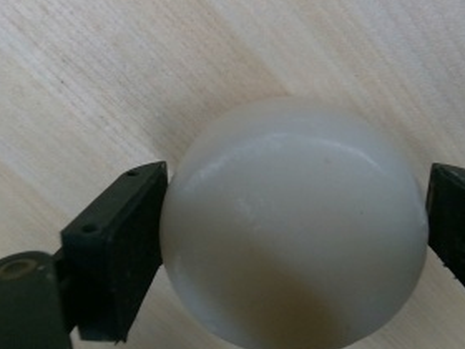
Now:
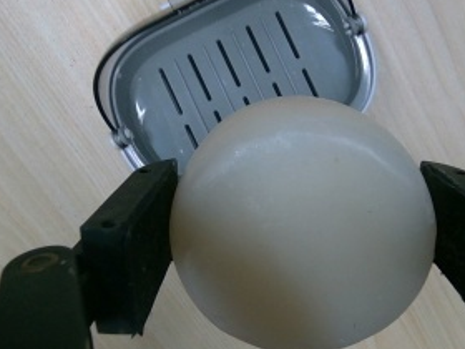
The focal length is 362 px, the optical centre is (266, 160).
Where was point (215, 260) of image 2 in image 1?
moved
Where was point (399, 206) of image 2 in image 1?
moved
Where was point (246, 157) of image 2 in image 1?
moved
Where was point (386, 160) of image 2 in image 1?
moved
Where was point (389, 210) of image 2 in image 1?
moved
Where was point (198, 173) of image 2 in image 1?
moved
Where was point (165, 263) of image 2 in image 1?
on the gripper
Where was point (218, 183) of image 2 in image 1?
moved
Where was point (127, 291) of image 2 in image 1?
on the gripper
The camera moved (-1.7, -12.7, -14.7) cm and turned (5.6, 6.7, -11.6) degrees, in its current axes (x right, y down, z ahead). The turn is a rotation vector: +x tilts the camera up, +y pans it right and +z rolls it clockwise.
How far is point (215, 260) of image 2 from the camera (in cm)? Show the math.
Match in image 1: it moved, so can't triangulate
Depth by eye: about 7.9 cm
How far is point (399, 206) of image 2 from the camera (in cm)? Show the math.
Match in image 1: it moved, so can't triangulate
Depth by eye: about 7.7 cm
